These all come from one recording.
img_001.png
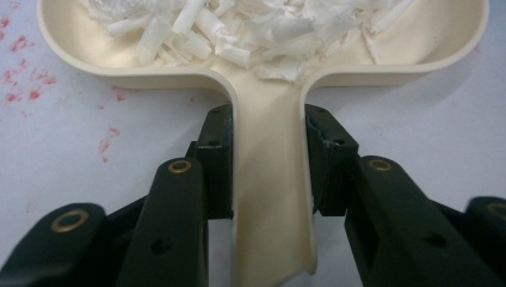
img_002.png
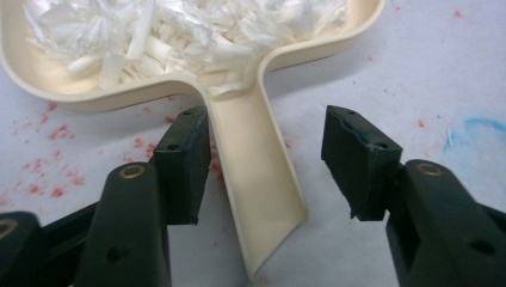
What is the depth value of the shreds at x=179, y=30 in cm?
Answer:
11.0
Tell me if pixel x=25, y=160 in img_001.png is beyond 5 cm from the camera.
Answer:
Yes
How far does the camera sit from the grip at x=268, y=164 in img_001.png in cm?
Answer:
9.8
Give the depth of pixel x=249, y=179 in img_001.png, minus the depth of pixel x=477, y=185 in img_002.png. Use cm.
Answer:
-2.4
